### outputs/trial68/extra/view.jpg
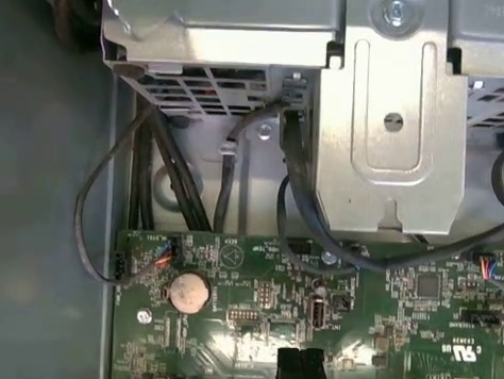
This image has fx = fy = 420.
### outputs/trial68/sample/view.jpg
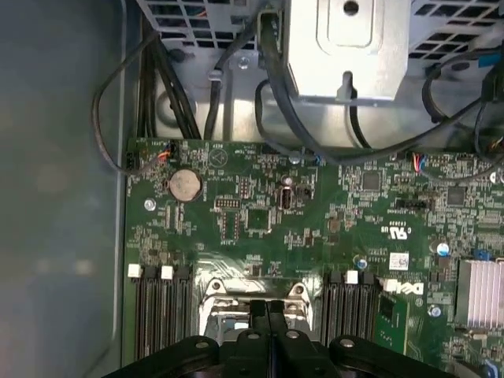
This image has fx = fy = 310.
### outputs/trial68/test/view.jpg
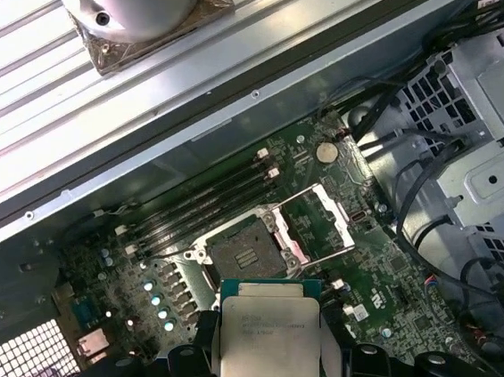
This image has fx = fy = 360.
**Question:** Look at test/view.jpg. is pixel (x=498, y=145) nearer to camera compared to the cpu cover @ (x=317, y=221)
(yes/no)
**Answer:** Yes

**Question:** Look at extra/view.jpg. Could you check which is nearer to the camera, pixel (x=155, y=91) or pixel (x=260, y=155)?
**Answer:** pixel (x=155, y=91)

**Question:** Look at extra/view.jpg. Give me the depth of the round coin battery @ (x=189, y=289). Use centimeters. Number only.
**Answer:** 21

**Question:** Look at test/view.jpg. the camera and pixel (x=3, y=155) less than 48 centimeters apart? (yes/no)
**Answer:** Yes

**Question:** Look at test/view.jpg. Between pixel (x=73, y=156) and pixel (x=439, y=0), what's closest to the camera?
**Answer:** pixel (x=439, y=0)

